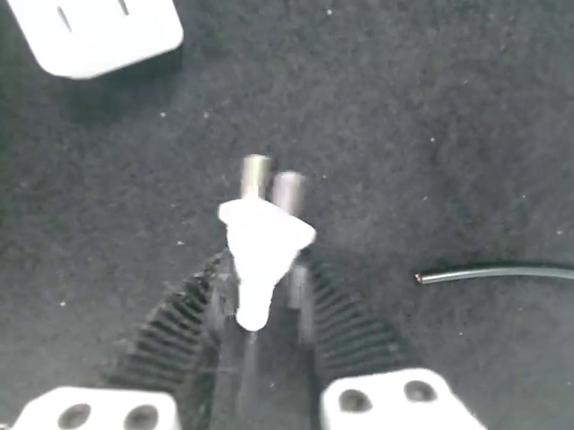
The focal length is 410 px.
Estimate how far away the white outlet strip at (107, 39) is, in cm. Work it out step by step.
True span ≈ 3.3 cm
Edges: (27, 39), (182, 39)
Span in the image = 182 - 27 = 155 px
Distance = focal length · true span / span in the image = 410 · 3.3 / 155 = 8.7 cm
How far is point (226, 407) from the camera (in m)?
0.14
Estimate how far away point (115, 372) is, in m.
0.08
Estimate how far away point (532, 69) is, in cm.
11.8
